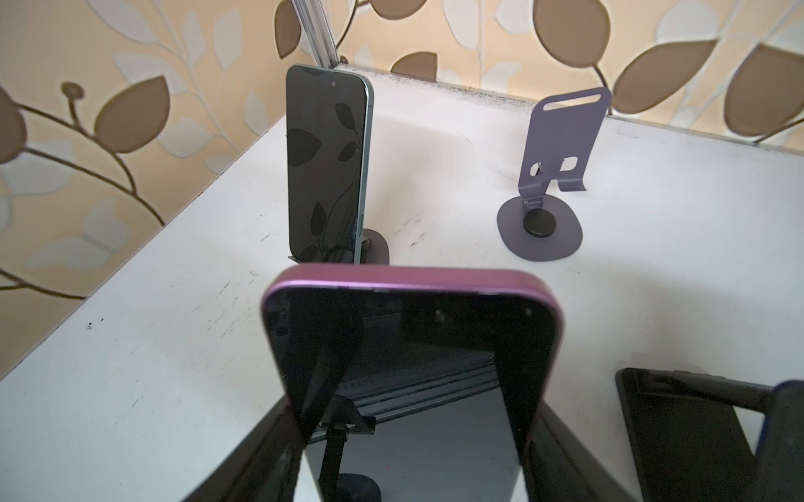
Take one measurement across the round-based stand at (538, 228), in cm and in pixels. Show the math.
Real size ≈ 8.3 cm
Endpoints: (499, 230), (580, 226)
Apparent size = √((580 − 499)² + (230 − 226)²) = 81 px
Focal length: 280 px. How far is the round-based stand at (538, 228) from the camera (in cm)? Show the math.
Distance from the camera = focal length × real size / apparent size = 280 × 8.3 / 81 = 28.7 cm
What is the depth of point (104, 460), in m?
0.241
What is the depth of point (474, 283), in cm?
6.0
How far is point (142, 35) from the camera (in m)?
0.348
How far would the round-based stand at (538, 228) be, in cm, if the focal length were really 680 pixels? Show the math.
Distance from the camera = focal length × real size / apparent size = 680 × 8.3 / 81 = 69.7 cm
